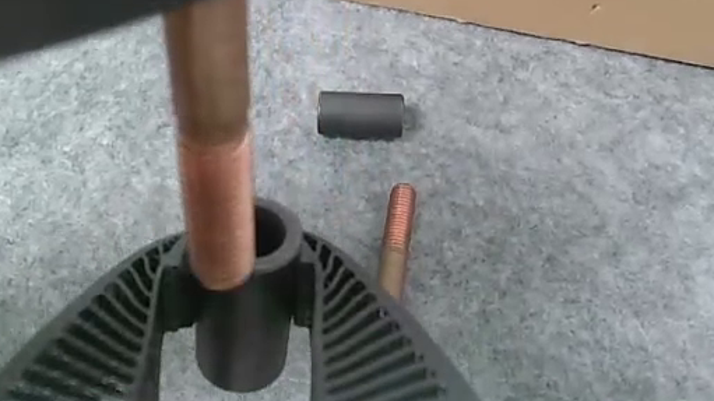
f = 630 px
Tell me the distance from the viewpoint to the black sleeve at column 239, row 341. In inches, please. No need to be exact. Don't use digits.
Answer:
five inches
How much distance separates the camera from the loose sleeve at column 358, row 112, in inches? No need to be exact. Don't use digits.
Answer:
ten inches
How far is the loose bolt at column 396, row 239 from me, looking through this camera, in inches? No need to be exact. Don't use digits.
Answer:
nine inches
